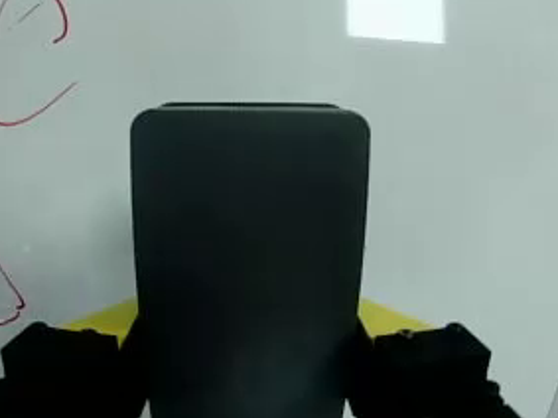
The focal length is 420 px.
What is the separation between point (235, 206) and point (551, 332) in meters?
0.241

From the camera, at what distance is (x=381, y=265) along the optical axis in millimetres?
199

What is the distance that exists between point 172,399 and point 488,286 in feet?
0.590

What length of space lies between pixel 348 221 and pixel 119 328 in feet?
0.193

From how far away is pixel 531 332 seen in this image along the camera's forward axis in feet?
0.707

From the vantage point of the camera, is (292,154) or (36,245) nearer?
(292,154)

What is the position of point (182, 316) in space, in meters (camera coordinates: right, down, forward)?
(-0.021, 0.025, 0.090)

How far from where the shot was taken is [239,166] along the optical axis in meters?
0.086

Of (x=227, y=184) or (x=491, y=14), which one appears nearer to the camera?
(x=227, y=184)

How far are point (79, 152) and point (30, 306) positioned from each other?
0.292 ft

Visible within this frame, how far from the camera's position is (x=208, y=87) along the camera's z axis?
0.179 metres

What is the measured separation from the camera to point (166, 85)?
0.582 feet

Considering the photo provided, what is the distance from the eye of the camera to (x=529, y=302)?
212 millimetres

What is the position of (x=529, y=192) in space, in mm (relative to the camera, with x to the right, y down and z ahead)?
(139, -4, 201)

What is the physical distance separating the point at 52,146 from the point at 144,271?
0.126 metres

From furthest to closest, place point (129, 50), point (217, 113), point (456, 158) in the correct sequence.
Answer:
1. point (456, 158)
2. point (129, 50)
3. point (217, 113)

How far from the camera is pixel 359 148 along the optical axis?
8.8 cm

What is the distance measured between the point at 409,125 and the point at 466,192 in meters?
0.047

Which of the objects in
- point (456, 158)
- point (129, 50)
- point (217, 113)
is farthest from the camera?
point (456, 158)

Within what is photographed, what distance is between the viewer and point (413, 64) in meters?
0.185

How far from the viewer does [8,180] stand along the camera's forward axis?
0.177 meters

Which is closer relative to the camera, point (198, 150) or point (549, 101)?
point (198, 150)

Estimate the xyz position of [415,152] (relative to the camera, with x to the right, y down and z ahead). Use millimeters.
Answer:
(66, -25, 192)
